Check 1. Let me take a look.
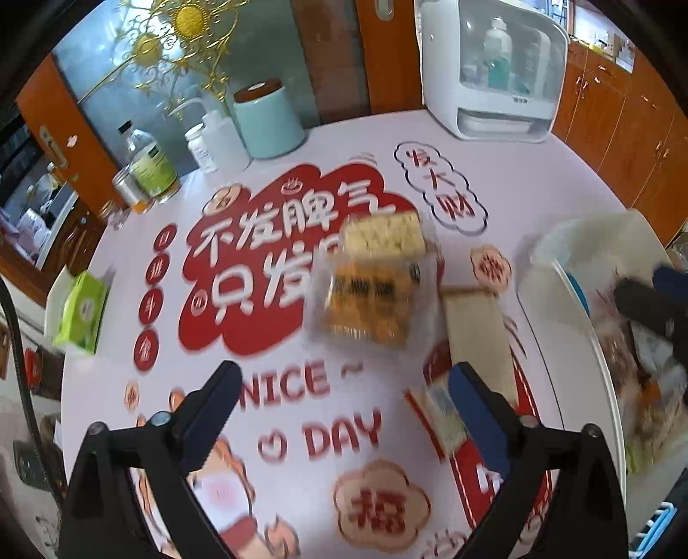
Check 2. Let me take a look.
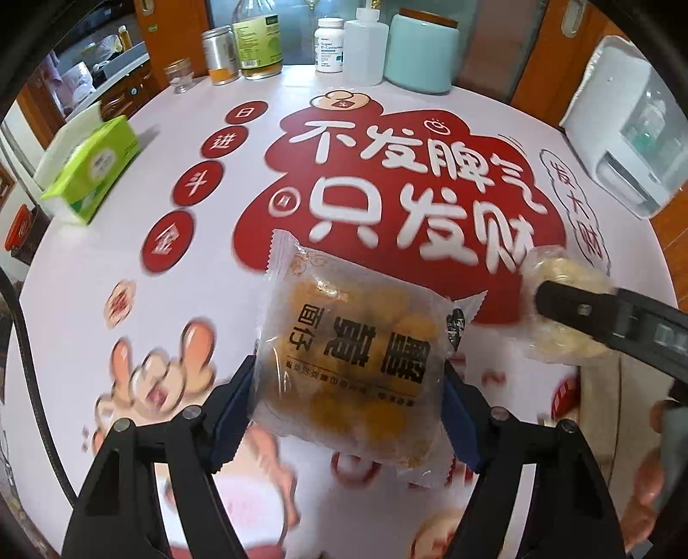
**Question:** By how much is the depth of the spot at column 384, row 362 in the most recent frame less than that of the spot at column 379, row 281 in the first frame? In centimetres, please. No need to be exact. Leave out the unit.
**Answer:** 12

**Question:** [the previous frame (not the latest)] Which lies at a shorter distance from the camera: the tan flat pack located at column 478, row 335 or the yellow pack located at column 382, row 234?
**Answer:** tan flat pack

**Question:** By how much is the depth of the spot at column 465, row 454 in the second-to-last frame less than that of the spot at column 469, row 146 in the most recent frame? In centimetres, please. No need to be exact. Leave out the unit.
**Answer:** 7

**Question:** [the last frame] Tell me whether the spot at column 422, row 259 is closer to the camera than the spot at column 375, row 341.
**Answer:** nope

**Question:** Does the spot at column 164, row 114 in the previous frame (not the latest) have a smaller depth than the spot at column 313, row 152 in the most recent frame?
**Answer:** nope

